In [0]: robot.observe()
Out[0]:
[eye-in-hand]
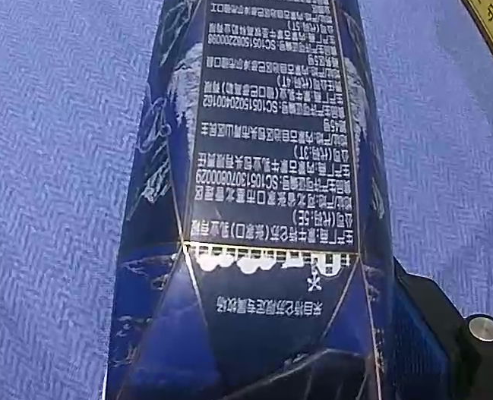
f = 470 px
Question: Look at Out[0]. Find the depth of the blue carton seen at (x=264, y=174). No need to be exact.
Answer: 7 centimeters

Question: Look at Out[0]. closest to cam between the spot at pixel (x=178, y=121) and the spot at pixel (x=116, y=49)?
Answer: The spot at pixel (x=178, y=121)

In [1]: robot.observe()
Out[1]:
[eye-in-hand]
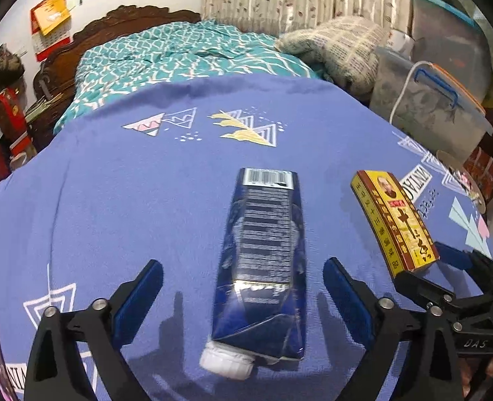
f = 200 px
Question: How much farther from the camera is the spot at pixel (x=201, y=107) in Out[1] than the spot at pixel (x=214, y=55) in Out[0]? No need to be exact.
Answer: 28 centimeters

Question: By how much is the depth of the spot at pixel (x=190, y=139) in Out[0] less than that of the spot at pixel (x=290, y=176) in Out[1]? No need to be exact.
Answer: 7 centimeters

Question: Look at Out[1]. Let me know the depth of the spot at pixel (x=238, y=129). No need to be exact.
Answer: 29 centimeters

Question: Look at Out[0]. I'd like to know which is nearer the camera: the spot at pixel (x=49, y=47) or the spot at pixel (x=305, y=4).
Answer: The spot at pixel (x=305, y=4)

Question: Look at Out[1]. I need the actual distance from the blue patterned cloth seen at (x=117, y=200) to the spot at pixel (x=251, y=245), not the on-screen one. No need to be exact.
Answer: 17 centimeters

